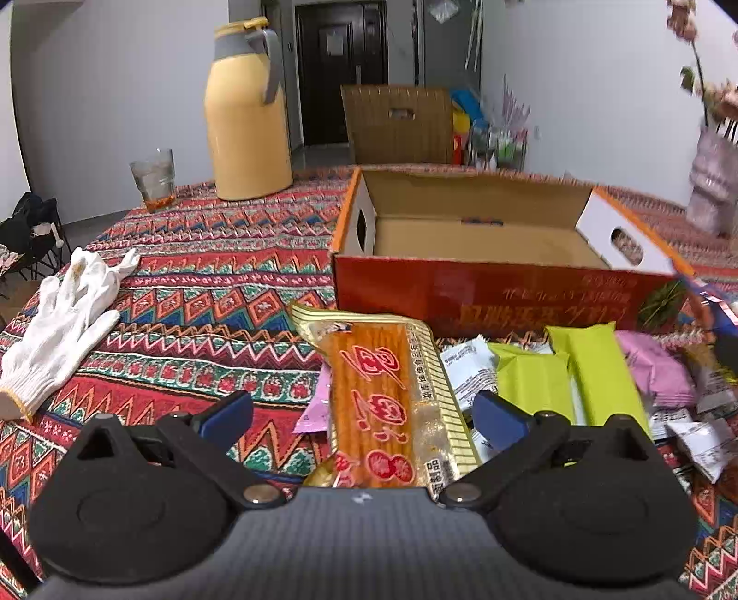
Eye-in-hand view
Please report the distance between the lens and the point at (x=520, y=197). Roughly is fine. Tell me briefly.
The point at (x=520, y=197) lies at roughly 0.40 meters from the camera.
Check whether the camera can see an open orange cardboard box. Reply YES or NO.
YES.
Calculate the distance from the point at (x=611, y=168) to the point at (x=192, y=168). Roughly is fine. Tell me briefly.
The distance separating the point at (x=611, y=168) and the point at (x=192, y=168) is roughly 2.88 meters.
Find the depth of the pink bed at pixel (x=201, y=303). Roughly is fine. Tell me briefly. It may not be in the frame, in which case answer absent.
absent
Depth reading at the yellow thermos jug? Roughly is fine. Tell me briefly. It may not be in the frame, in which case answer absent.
In camera coordinates, the yellow thermos jug has a depth of 0.45 meters.
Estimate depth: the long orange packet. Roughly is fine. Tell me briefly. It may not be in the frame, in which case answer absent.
The long orange packet lies at roughly 0.16 meters from the camera.
